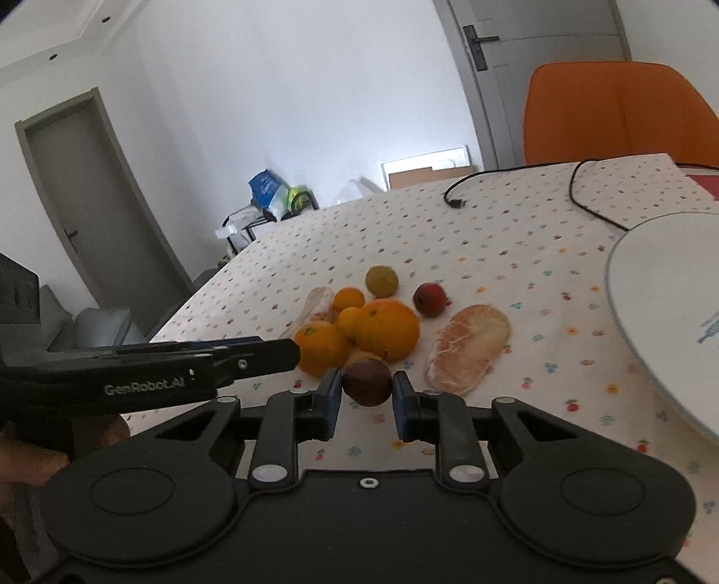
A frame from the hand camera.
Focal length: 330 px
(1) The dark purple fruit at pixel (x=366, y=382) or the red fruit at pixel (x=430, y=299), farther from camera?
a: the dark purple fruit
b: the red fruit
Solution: b: the red fruit
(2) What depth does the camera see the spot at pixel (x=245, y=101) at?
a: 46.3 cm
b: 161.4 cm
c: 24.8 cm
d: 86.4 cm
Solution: b: 161.4 cm
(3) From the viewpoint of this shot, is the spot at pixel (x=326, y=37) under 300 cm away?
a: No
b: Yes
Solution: b: Yes
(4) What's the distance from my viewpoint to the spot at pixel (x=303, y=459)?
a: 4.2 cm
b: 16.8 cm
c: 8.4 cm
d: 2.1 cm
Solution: b: 16.8 cm
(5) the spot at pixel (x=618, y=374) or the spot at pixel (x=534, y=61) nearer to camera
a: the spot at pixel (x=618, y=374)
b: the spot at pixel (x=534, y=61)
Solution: a: the spot at pixel (x=618, y=374)
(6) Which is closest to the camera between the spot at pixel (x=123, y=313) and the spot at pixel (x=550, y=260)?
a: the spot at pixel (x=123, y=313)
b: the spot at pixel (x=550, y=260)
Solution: b: the spot at pixel (x=550, y=260)
